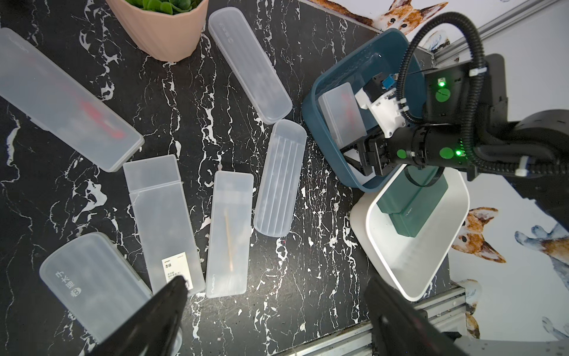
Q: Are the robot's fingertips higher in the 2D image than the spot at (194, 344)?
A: yes
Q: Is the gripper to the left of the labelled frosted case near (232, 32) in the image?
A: no
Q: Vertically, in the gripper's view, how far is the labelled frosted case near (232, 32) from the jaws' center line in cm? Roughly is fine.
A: up by 14
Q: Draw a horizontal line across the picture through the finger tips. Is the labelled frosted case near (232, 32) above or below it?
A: above
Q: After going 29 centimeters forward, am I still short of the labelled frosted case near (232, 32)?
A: yes
